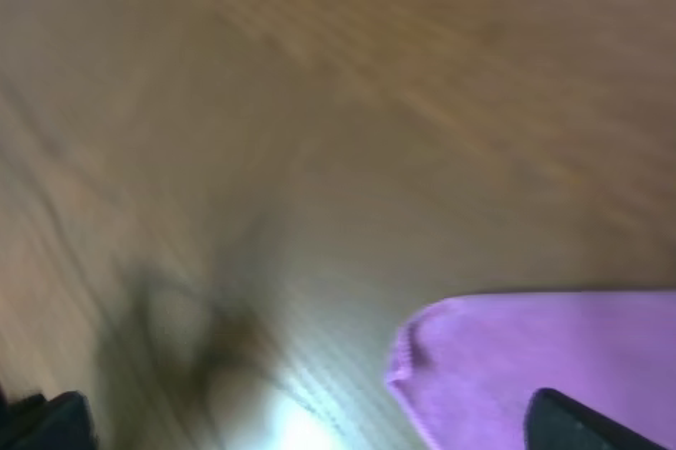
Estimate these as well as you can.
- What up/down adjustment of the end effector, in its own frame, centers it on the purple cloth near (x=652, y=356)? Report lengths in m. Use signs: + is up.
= -0.064
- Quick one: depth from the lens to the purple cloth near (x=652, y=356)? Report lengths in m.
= 0.221
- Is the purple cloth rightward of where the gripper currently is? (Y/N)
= Y
